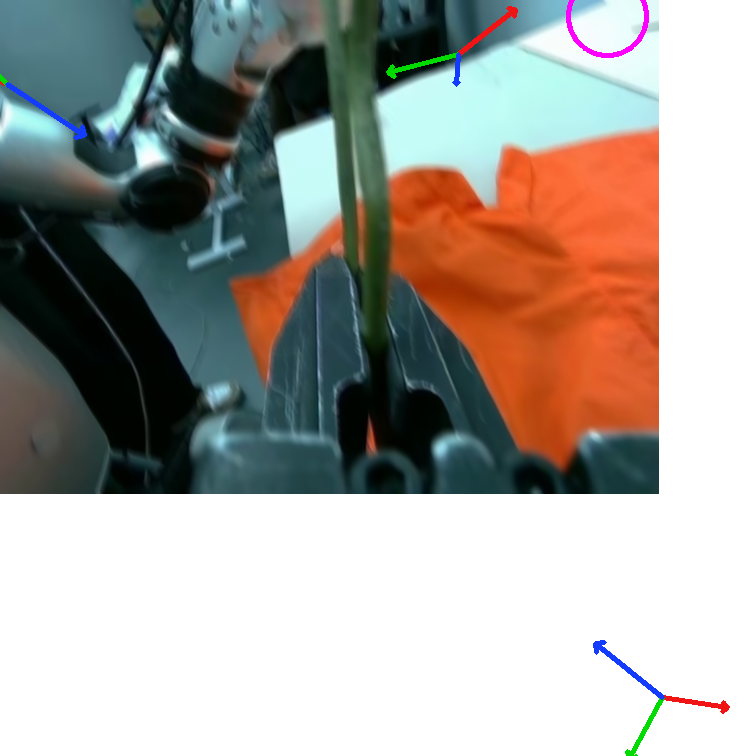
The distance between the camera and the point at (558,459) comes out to 19.6 cm.
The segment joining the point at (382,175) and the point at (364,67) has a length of 1.9 cm.
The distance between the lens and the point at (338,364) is 6.0 cm.
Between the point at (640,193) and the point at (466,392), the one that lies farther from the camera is the point at (640,193).
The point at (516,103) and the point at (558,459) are 42.3 cm apart.
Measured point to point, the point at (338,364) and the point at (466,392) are 1.9 cm apart.
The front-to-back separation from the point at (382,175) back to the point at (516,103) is 43.1 cm.
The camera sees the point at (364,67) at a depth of 6.6 cm.
